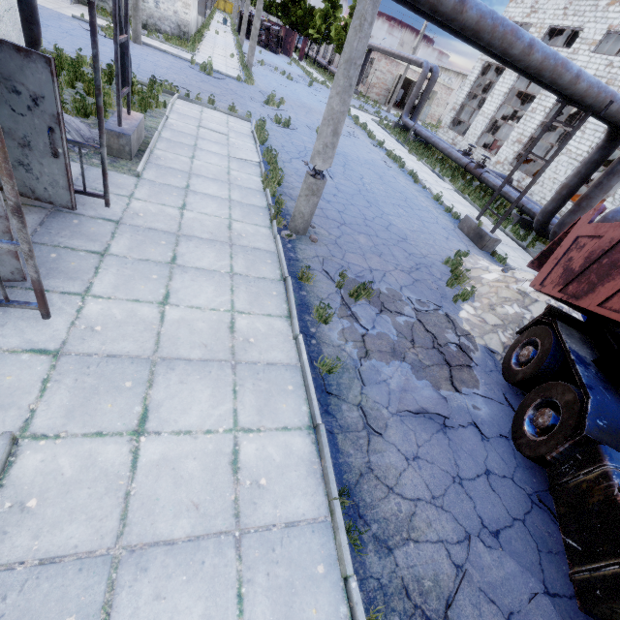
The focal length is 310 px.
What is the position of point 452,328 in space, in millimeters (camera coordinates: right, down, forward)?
(3223, 426, 6992)

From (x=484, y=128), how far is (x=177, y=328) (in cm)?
2977

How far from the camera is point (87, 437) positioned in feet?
10.2

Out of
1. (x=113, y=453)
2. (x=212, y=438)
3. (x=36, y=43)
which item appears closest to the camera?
(x=113, y=453)

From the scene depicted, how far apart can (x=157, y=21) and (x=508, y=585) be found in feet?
103

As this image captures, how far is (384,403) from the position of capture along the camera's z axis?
4738 mm

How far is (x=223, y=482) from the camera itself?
3.23m

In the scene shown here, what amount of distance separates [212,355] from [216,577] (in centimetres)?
241

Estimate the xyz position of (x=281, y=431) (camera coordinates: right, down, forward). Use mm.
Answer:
(-355, 1510, 3850)

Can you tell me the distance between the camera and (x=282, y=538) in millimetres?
3059

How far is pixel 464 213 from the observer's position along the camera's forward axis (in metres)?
15.0

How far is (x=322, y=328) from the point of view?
18.0 feet

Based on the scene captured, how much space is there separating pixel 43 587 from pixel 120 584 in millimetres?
524

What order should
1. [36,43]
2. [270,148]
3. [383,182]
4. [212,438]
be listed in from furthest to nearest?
[383,182]
[270,148]
[36,43]
[212,438]

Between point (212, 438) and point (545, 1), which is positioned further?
point (545, 1)

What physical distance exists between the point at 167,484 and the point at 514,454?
5.03 metres

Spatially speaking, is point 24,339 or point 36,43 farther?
point 36,43

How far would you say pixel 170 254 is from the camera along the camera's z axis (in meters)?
5.52

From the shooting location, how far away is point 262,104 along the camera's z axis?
664 inches

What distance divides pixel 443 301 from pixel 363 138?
16.8 meters

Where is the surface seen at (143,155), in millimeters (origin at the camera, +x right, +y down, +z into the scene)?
(-4087, -3801, 7625)

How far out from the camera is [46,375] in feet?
11.1

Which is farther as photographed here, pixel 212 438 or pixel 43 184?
pixel 43 184
